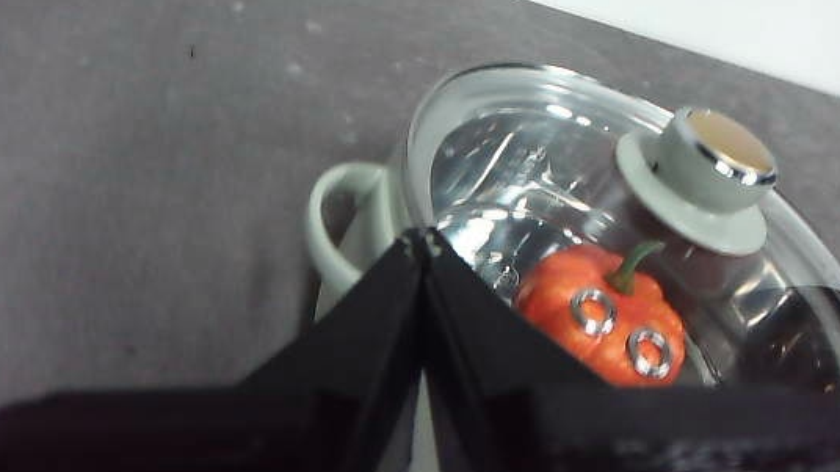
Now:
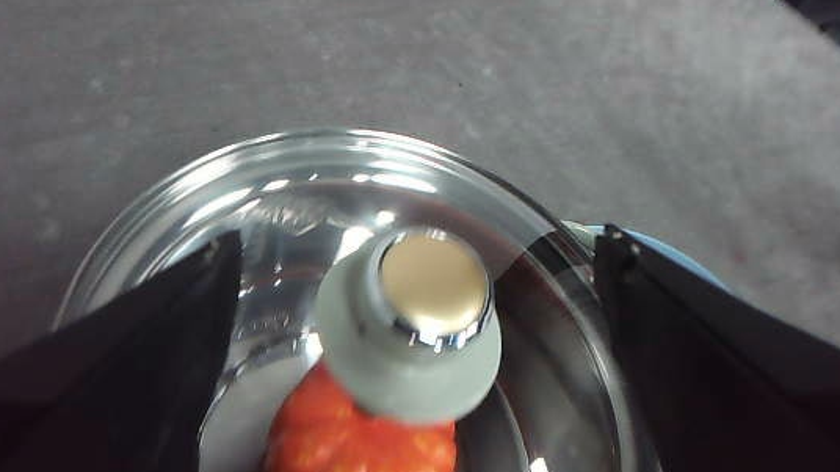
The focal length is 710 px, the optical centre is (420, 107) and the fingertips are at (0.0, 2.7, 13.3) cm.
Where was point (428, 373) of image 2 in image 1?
[706, 215]
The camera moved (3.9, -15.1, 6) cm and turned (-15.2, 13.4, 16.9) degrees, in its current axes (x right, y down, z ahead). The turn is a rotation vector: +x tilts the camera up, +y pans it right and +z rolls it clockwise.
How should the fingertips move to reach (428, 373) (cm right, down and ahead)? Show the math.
Match in image 1: (706, 215)
Lens distortion: small
Corrected for the turn = (706, 215) rotated by (15.2, -13.4, -16.9) degrees = (520, -33)
Parallax in y = -33 − 373 = -406 px
Pixels from centre = -33 − 107 = -140 px
Depth = (focal length × move down − pixels from centre × move ahead) / parallax = (710 × (-15.1) − (-140) × 6) / (-406) = (-10721 − (-840)) / (-406) = -9881 / (-406) = 24.3 cm
Right of the camera = (x − centre x) × depth / focal length = (428 − 420) × 24.3 / 710 = 0.3 cm
Down from the camera = (y − centre y) × depth / focal length = (373 − 107) × 24.3 / 710 = 9.1 cm
Offset = (right, down, depth) − fingertips = (0.3, 9.1, 24.3) − (0.0, 2.7, 13.3) = (0.3, 6.4, 11.0) cm
If I closed now, would that point be between the fingertips? no
